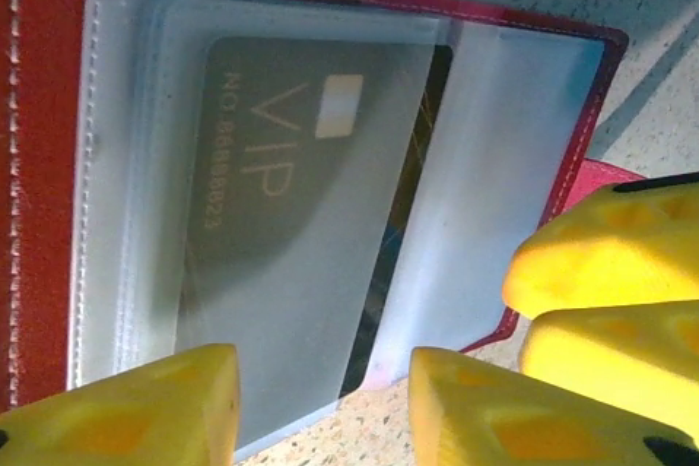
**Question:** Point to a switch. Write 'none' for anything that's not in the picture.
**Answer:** none

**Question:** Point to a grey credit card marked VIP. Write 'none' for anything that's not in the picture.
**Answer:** 288,197

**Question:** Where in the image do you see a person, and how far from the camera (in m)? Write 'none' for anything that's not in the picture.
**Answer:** none

